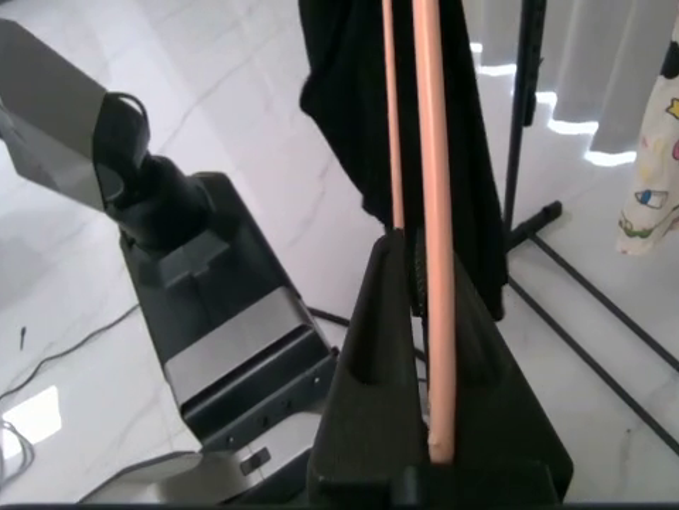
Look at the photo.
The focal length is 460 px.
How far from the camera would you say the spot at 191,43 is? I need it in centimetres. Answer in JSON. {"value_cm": 219.2}
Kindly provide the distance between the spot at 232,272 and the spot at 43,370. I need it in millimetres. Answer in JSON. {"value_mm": 1207}
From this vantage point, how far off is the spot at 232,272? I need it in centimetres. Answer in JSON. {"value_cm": 49.6}
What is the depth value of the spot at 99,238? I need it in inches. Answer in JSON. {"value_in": 63.1}
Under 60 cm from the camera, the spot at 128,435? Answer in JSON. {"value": false}
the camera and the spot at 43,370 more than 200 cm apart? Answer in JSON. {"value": false}
